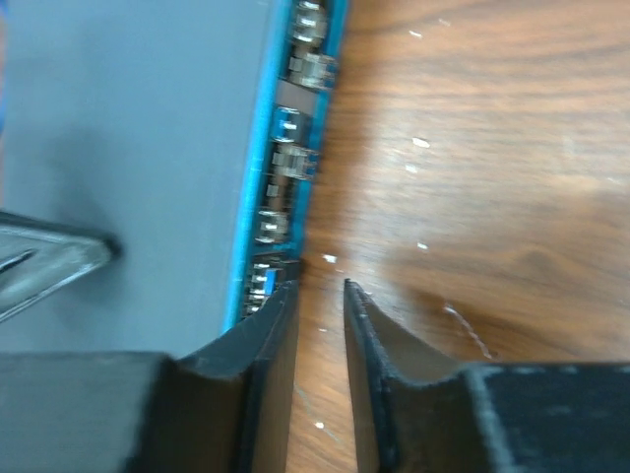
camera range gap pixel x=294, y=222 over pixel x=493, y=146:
0.044 m
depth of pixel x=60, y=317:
0.269 m
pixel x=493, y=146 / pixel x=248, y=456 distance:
0.129 m
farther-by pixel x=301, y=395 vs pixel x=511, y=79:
0.067 m
